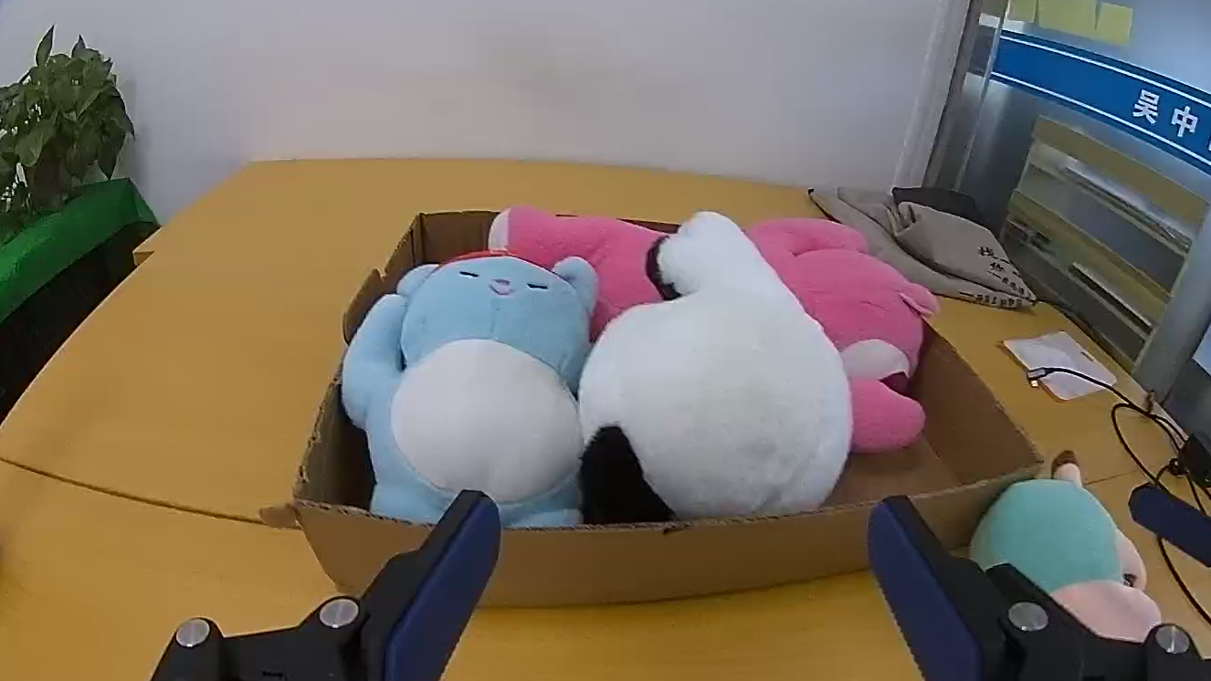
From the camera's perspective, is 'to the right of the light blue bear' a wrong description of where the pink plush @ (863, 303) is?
no

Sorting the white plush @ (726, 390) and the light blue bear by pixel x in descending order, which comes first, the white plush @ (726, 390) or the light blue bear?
the white plush

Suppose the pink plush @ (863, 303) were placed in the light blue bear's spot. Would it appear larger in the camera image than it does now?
yes

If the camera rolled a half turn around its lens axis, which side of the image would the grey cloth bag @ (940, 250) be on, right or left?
left

